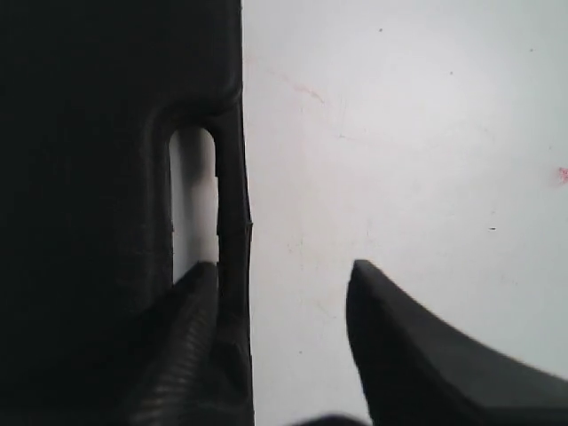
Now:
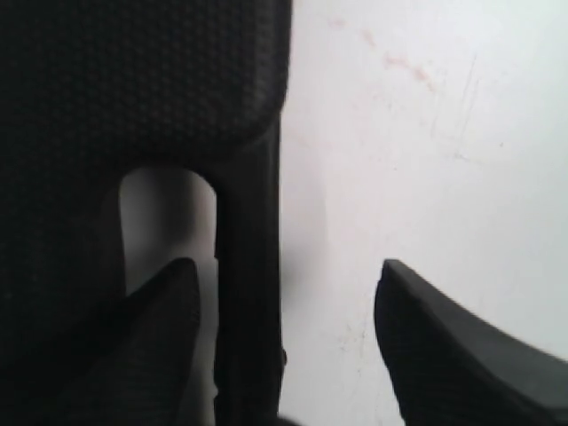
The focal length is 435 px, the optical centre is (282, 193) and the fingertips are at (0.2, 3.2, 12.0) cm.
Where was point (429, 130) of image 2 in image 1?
[324, 123]
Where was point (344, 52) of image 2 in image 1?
[274, 85]
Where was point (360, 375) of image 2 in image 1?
[302, 269]
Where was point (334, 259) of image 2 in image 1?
[278, 196]
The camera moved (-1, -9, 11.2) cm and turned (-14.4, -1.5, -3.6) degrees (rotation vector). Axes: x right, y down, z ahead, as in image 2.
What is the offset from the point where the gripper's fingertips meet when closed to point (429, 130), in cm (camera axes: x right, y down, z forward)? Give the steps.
Same point in image 1: (324, 123)
Lens distortion: small
Corrected for the turn = (324, 123) rotated by (14.4, 1.5, 3.6) degrees = (348, 7)
Disparity in y = 7 − 130 = -123 px
Pixels from centre = 7 − 193 = -186 px
Depth = (focal length × move down − pixels from centre × move ahead) ÷ disparity = (435 × (-9) − (-186) × 11.2) ÷ (-123) = (-3915 − (-2083.2)) ÷ (-123) = -1831.8 ÷ (-123) = 14.9 cm
Right of the camera = (x − centre x) × depth ÷ focal length = (429 − 282) × 14.9 ÷ 435 = 5.0 cm
Down from the camera = (y − centre y) × depth ÷ focal length = (130 − 193) × 14.9 ÷ 435 = -2.2 cm
Offset = (right, down, depth) − fingertips = (5.0, -2.2, 14.9) − (0.2, 3.2, 12.0) = (4.8, -5.4, 2.9) cm
Between the fingers? no
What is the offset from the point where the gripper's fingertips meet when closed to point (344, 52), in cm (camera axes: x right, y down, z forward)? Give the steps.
Same point in image 1: (274, 85)
Lens distortion: small
Corrected for the turn = (274, 85) rotated by (14.4, 1.5, 3.6) degrees = (296, -42)
Disparity in y = -42 − 52 = -94 px
Pixels from centre = -42 − 193 = -235 px
Depth = (focal length × move down − pixels from centre × move ahead) ÷ disparity = (435 × (-9) − (-235) × 11.2) ÷ (-94) = (-3915 − (-2632)) ÷ (-94) = -1283 ÷ (-94) = 13.6 cm
Right of the camera = (x − centre x) × depth ÷ focal length = (344 − 282) × 13.6 ÷ 435 = 1.9 cm
Down from the camera = (y − centre y) × depth ÷ focal length = (52 − 193) × 13.6 ÷ 435 = -4.4 cm
Offset = (right, down, depth) − fingertips = (1.9, -4.4, 13.6) − (0.2, 3.2, 12.0) = (1.7, -7.6, 1.6) cm
Between the fingers? no
